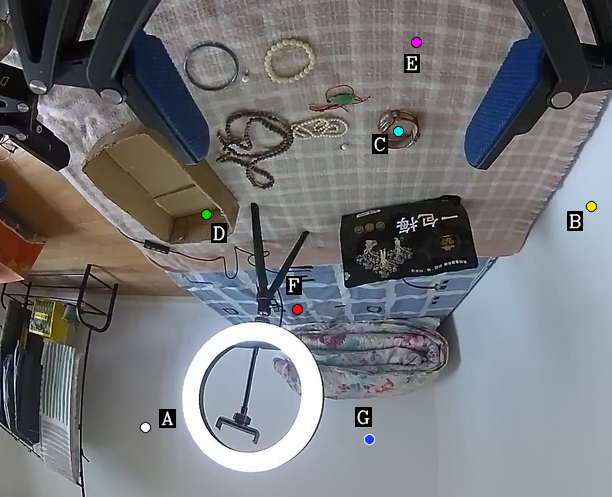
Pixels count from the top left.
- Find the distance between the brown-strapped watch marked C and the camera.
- 39.6cm
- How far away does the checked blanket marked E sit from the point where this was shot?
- 27.5cm
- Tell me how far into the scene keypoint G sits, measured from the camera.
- 144.4cm
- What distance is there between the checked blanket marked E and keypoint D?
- 46.4cm
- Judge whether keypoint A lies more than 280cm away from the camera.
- nope
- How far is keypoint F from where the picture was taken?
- 116.5cm
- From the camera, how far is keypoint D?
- 57.7cm
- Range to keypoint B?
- 34.9cm
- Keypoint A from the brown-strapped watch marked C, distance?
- 222.5cm
